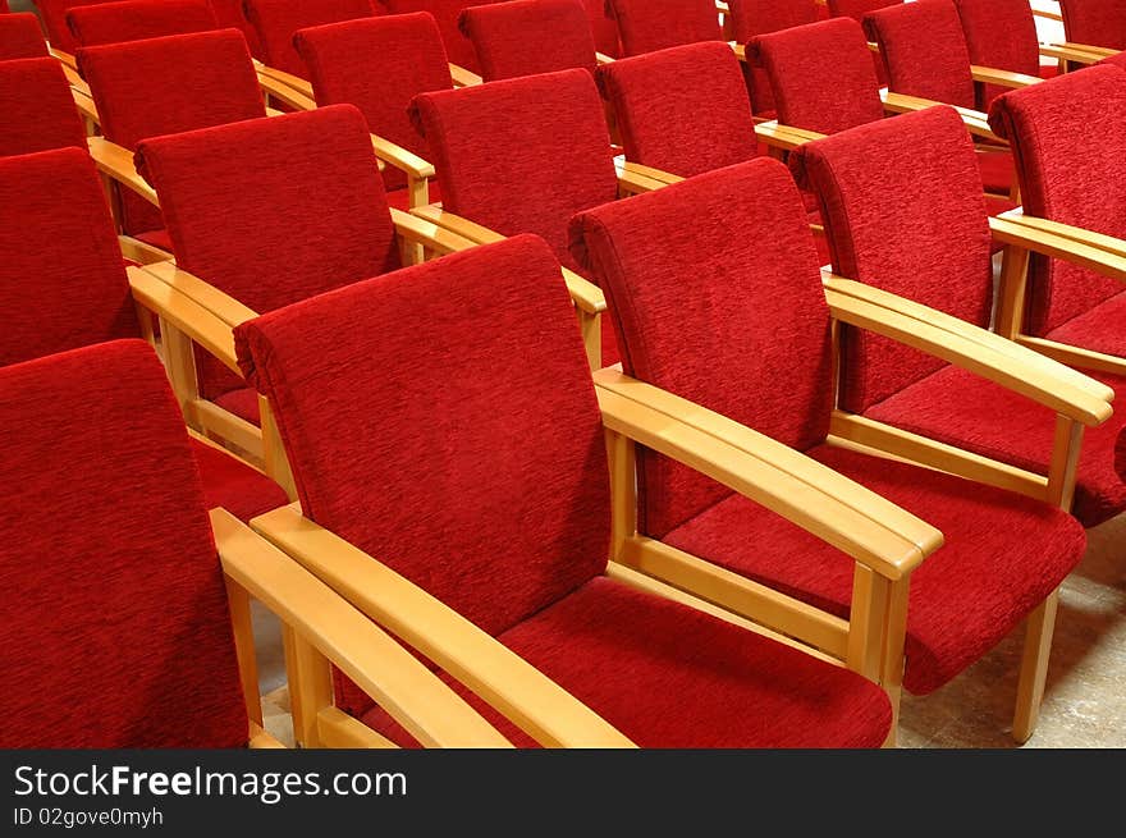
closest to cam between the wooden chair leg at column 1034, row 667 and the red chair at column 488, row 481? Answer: the red chair
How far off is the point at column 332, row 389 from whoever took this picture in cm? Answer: ~186 centimetres
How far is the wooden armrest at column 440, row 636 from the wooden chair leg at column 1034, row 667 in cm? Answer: ~89 centimetres
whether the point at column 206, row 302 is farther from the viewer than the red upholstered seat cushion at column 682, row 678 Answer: yep
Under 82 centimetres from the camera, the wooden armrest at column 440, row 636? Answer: nope
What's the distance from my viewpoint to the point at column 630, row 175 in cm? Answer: ~301 centimetres
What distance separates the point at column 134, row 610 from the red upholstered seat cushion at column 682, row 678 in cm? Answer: ~53 centimetres
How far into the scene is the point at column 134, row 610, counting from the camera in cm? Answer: ~177 centimetres
